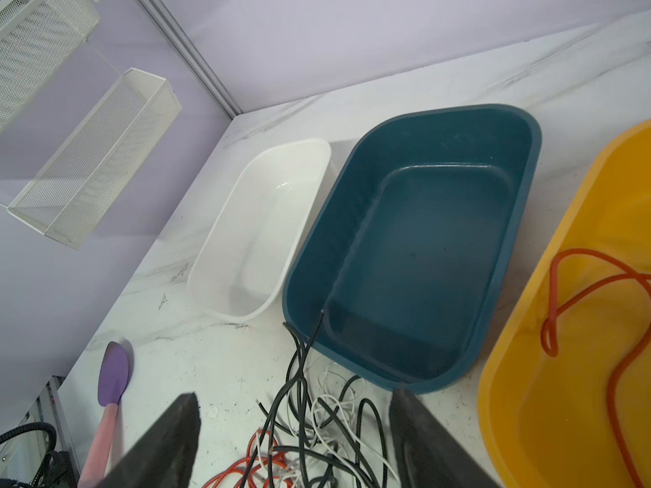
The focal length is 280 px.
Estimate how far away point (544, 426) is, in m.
0.179
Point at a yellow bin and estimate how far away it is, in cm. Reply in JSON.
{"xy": [577, 441], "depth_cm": 17.0}
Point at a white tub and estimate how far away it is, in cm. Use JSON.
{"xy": [241, 266], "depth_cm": 42.7}
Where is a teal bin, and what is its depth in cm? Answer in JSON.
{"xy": [401, 264], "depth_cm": 28.8}
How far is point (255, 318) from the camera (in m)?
0.282
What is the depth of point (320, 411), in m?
0.264
